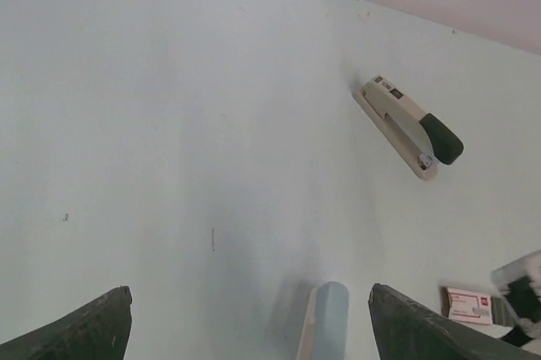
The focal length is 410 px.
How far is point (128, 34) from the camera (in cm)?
44.9
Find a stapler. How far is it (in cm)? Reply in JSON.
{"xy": [423, 139], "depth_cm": 51.4}
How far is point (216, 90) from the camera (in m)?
0.472
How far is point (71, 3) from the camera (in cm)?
43.3
